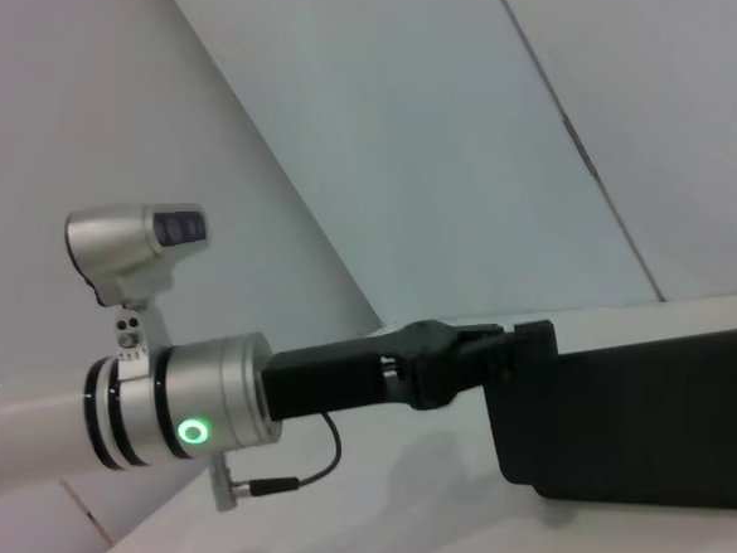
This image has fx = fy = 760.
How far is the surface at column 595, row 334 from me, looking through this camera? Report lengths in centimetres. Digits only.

59.7

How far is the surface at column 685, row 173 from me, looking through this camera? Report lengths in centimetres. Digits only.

49.7

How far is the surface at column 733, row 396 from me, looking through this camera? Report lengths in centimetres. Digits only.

33.3

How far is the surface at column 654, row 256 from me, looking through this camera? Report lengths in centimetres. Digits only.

55.8

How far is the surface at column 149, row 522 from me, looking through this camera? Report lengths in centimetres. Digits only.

75.7

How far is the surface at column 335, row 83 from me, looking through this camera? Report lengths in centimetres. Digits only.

71.0

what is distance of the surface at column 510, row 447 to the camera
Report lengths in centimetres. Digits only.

42.7

